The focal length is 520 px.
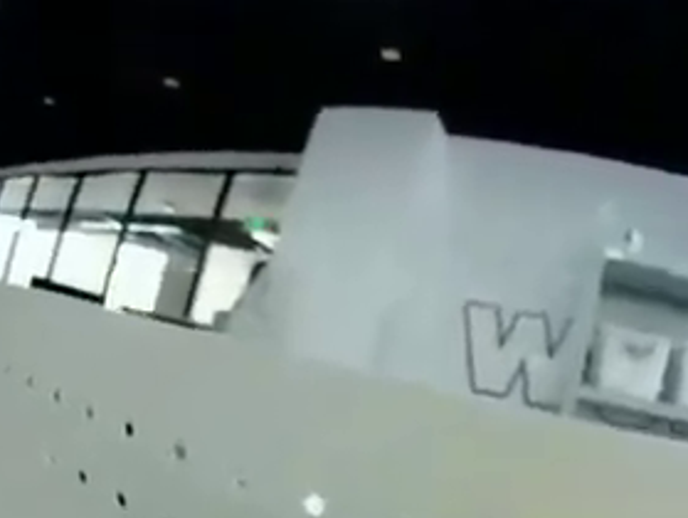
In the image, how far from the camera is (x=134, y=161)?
444.2 cm

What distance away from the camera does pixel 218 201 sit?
404.1 cm

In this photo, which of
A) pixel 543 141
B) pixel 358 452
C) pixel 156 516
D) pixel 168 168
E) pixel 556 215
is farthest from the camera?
pixel 168 168

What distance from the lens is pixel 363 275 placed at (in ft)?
8.696

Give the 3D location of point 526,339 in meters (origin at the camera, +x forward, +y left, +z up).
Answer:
(2.386, -0.876, -0.379)

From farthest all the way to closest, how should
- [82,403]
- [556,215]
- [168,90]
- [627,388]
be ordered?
[168,90], [556,215], [627,388], [82,403]

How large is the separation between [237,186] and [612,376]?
10.113 ft

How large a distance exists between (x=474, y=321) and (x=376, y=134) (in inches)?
47.61

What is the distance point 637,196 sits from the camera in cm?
240.3

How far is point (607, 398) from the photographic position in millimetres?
1683

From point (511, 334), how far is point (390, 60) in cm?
155.5

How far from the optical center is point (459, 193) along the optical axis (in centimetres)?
278.1

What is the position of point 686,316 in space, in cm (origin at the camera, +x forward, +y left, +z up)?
(205.7, -158.7, -22.0)

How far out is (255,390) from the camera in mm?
147

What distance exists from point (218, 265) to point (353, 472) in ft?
12.504

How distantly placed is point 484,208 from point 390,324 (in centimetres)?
78.8

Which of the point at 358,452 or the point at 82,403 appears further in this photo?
the point at 82,403

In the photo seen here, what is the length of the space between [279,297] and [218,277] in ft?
3.855

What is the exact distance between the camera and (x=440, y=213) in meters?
2.755

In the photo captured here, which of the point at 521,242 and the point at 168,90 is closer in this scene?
the point at 521,242

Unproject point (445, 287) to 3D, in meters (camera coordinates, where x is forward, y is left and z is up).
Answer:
(2.614, -0.511, -0.143)

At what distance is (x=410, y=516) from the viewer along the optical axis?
0.387 ft

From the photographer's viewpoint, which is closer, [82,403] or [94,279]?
[82,403]
